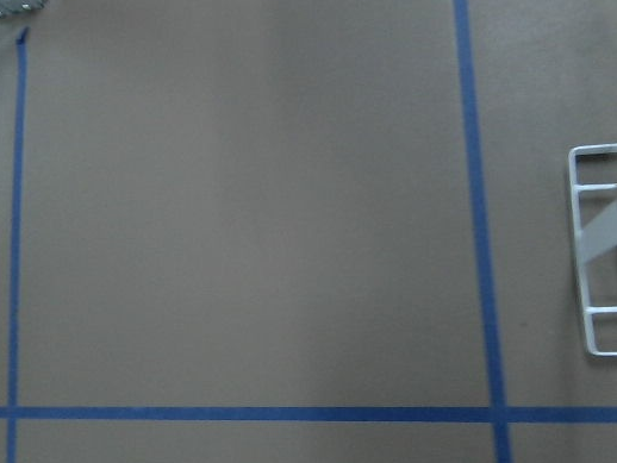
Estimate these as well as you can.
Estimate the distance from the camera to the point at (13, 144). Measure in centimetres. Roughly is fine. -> 51 centimetres.
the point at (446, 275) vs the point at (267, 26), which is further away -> The point at (267, 26).
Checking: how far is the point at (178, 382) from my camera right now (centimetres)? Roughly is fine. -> 43 centimetres.
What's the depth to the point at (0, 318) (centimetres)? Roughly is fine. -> 48 centimetres.
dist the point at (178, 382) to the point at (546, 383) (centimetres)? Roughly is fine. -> 27 centimetres.
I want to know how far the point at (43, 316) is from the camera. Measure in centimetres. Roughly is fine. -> 47 centimetres.
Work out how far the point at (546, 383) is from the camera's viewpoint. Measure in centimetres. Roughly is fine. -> 36 centimetres.
